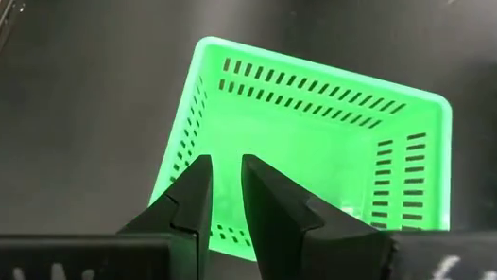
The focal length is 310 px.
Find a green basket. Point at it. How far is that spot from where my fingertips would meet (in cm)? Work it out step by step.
Where the fingertips would meet: at (233, 174), depth ≈ 10.9 cm
Green basket: at (348, 130), depth ≈ 22.1 cm
Ahead = object depth − fingertip depth = 22.1 − 10.9 = 11.2 cm
Right of the fingertips ≈ 9.3 cm
Down from the fingertips ≈ -1.3 cm
Straight-line distance = √(ahead² + right² + down²) = √(11.2² + 9.3² + (-1.3)²) = 14.6 cm
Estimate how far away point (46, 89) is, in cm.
22.2
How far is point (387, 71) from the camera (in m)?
0.243
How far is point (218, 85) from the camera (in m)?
0.212
